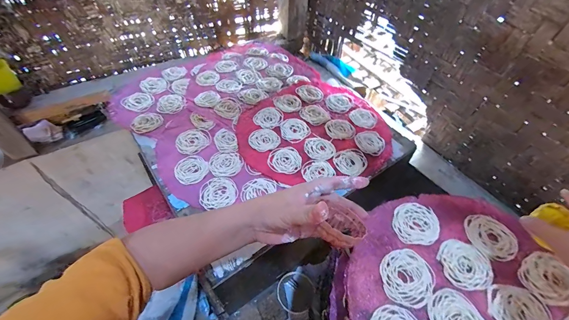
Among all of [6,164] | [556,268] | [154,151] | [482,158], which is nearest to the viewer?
[556,268]

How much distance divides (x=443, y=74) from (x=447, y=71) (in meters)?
0.014

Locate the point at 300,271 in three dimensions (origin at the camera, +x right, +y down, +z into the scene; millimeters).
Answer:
(40, 272, 647)

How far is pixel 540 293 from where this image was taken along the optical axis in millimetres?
345

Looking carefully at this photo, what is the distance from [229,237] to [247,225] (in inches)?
1.27

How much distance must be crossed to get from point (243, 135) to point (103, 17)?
2.098ft

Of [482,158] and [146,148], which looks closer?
[146,148]

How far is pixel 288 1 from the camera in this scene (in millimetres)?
1023

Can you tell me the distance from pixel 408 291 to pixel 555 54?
0.521m

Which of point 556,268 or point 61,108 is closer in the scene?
point 556,268

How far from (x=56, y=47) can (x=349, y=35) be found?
0.947m

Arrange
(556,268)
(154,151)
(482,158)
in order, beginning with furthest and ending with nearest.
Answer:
(482,158)
(154,151)
(556,268)

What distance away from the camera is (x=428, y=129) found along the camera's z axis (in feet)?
2.673

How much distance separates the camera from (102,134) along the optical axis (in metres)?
0.906

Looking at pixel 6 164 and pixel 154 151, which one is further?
pixel 6 164

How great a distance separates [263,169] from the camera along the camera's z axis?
550 mm

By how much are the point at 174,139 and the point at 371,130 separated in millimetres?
457

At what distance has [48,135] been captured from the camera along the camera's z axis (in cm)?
84.8

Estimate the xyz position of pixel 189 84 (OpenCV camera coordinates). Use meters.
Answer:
(-0.267, -0.212, 0.744)

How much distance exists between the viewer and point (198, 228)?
0.317m

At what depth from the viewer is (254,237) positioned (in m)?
0.308

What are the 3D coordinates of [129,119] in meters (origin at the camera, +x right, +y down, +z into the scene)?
(-0.374, -0.099, 0.644)

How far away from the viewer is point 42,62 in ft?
2.636
